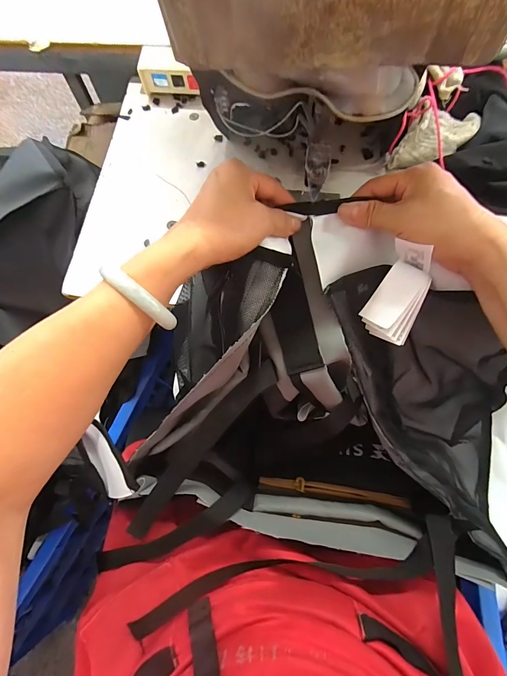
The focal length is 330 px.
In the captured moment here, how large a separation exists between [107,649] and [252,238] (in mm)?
477

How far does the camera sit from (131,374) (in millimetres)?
659

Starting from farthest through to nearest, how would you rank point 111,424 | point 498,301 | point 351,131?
point 111,424
point 351,131
point 498,301

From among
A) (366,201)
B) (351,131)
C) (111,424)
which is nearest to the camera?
(366,201)

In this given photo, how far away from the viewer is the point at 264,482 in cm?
47.2

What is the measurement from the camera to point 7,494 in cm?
20.1

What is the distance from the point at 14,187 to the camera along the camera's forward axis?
46.0 centimetres

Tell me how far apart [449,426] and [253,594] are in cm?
32.0

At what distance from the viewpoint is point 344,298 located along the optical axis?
300 millimetres

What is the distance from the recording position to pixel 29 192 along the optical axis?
45.8cm

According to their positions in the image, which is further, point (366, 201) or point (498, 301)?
point (366, 201)

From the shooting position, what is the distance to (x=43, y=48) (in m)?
0.513

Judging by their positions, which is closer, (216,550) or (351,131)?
(216,550)

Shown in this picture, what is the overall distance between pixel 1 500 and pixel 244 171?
284 millimetres

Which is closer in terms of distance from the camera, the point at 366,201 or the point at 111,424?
the point at 366,201

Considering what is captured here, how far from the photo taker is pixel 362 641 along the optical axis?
321mm

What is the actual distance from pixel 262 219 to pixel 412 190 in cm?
12.7

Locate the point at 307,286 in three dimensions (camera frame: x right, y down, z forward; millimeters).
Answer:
(51, -49, 312)

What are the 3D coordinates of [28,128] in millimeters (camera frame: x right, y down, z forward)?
(-1001, -933, 1465)

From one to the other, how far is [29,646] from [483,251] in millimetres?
1057

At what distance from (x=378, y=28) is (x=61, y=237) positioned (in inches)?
18.46

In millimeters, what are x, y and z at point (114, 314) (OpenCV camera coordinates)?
(-97, -17, 231)

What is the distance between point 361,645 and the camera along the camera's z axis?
31.7 cm
